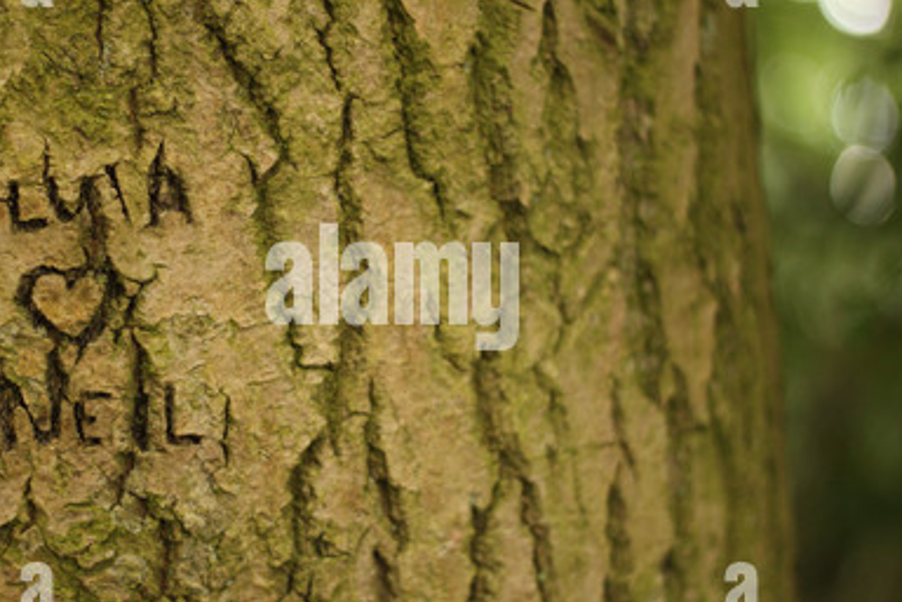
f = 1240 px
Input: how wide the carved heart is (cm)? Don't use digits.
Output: five centimetres
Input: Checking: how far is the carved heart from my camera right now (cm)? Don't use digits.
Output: sixty-eight centimetres
